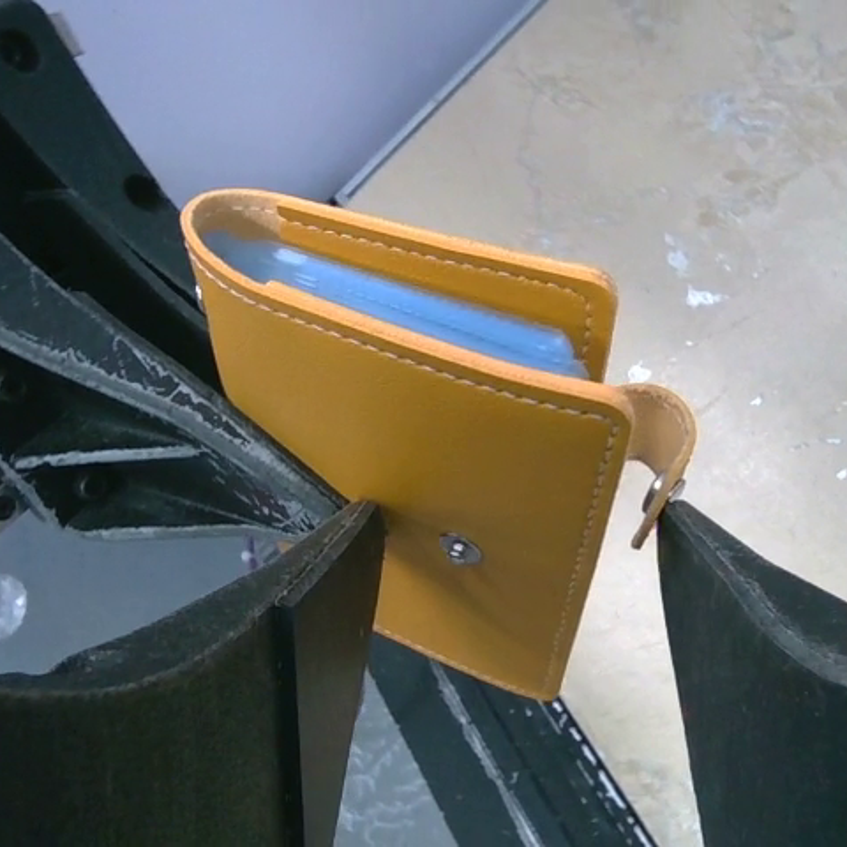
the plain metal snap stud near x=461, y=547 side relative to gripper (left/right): left
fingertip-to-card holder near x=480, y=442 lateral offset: 0.2 in to the left
